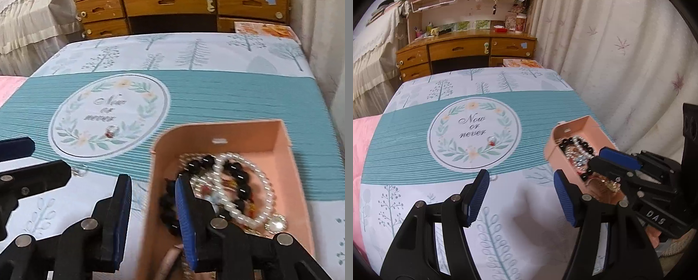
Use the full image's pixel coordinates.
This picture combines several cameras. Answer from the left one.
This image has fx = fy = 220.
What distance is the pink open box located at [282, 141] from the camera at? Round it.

8 inches

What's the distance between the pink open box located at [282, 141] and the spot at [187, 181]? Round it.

5 inches

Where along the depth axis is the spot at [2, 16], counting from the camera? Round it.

48 inches

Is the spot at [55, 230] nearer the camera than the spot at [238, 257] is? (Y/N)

N

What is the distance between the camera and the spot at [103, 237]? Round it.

3 inches

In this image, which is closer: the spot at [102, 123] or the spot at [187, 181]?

the spot at [187, 181]

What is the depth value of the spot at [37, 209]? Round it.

9 inches

